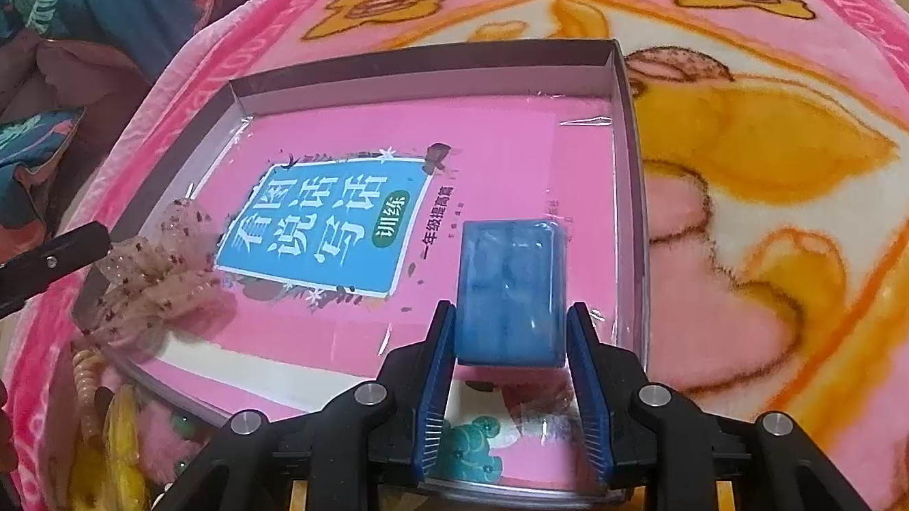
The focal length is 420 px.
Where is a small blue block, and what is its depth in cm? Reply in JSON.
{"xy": [508, 322], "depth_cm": 10.7}
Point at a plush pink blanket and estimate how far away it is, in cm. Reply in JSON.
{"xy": [854, 235], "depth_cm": 16.0}
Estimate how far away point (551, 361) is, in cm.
10.3
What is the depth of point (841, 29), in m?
0.290
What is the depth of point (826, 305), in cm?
14.2
